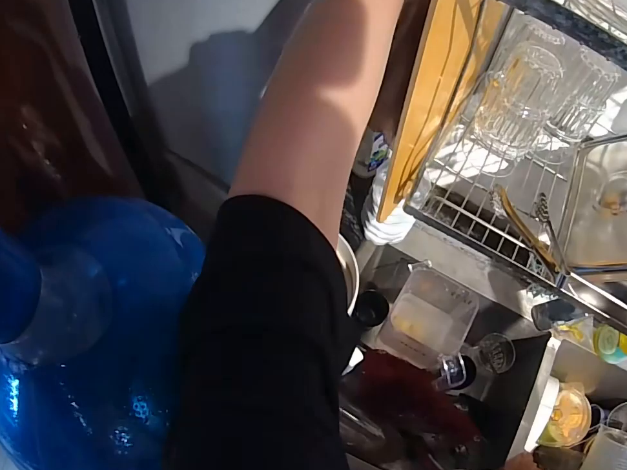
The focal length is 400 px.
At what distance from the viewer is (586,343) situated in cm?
64.9

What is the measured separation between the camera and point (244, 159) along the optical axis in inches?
7.48

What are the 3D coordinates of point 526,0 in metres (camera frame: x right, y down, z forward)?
(0.123, -0.146, 0.185)

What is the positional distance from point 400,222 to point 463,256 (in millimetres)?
164

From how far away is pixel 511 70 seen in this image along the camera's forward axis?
36.0 cm

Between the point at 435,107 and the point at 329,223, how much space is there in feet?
0.757

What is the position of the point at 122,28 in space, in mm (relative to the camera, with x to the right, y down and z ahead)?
(-630, -628, 1015)

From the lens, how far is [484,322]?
78.4cm

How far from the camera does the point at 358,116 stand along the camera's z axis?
21.0 centimetres

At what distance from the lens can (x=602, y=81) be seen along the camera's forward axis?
34.8 centimetres

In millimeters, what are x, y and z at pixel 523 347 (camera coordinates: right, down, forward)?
(424, 236, 707)

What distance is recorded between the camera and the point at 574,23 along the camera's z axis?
175 mm

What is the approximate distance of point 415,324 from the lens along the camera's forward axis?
31.06 inches

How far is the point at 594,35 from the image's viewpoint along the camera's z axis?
17.2 centimetres
